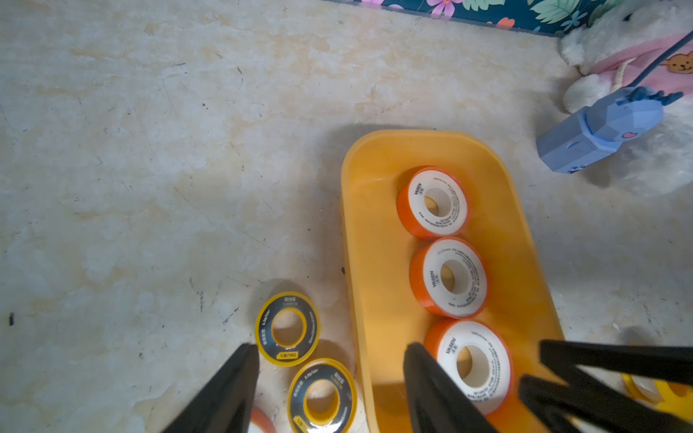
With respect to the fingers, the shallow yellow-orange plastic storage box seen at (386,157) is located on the right.
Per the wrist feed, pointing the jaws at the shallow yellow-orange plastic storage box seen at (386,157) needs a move up.
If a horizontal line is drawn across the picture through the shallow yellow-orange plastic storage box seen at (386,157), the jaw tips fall below it.
